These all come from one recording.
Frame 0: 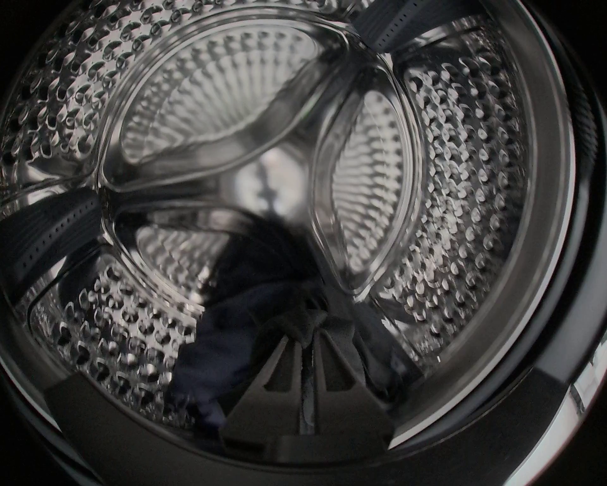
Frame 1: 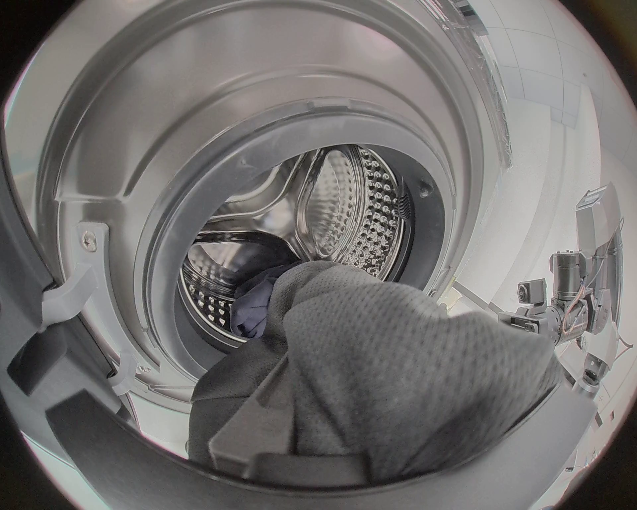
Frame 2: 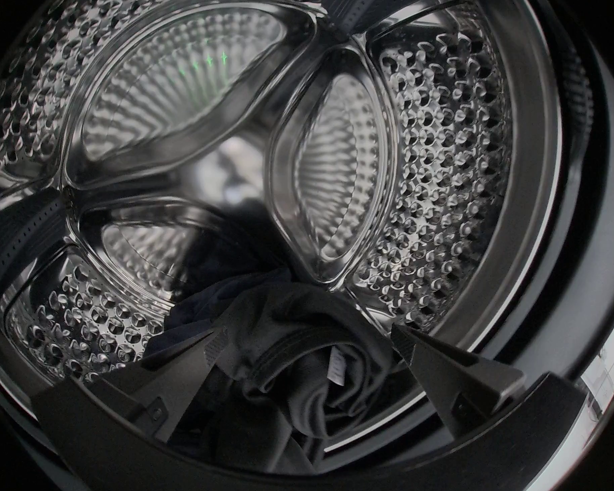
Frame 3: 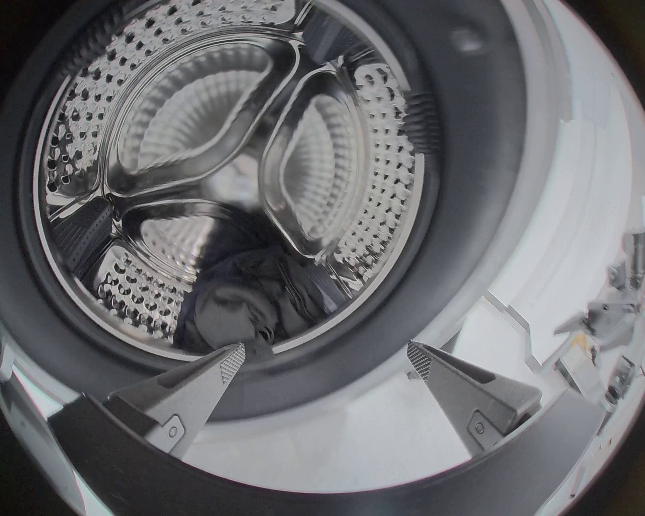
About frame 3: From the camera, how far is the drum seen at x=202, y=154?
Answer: 20.4 cm
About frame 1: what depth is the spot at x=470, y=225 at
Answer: 20.3 cm
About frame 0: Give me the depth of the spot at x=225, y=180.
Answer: 15.8 cm
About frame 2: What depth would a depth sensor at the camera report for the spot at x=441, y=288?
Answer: 18.9 cm
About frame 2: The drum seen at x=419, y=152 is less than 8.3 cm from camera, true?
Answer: no
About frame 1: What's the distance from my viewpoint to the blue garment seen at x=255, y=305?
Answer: 32.2 cm
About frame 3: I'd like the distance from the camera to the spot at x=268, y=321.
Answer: 20.9 cm
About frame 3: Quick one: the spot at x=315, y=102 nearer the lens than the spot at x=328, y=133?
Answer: yes
